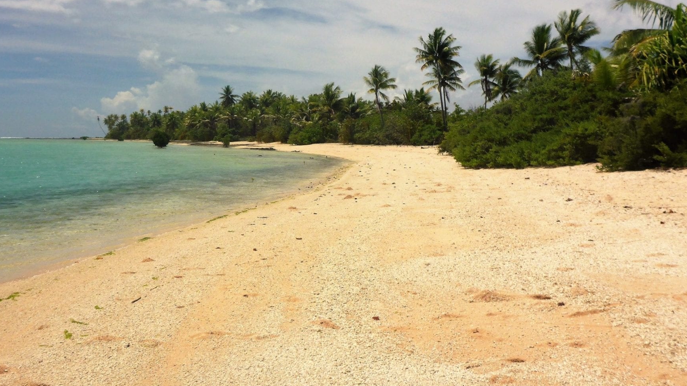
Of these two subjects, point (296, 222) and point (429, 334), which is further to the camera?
point (296, 222)

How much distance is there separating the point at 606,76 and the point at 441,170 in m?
7.18

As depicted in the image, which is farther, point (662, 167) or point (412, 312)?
point (662, 167)

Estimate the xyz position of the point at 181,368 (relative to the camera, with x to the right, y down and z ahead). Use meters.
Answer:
(-1.34, 1.45, 3.32)

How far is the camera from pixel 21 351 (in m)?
3.76

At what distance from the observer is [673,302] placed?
12.3 feet

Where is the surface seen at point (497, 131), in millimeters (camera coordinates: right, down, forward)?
(6562, -2640, 17618)

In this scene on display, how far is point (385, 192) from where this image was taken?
1209 cm

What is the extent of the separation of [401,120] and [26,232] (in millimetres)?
37718

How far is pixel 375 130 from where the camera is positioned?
47.6 meters

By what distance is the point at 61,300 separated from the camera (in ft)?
16.6

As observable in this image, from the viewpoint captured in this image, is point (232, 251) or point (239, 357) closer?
point (239, 357)

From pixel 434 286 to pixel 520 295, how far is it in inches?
34.9

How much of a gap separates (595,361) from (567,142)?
40.9ft

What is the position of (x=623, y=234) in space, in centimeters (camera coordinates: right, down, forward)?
(394, 57, 593)

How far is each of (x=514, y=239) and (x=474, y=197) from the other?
376cm

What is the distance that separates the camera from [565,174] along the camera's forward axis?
12153 millimetres

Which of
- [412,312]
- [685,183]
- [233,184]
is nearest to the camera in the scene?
[412,312]

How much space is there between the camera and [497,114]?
805 inches

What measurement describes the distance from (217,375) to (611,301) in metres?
3.58

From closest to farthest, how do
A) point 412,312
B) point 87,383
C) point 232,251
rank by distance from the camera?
point 87,383
point 412,312
point 232,251

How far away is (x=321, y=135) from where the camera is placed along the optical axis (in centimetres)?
5874

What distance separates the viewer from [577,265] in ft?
16.1
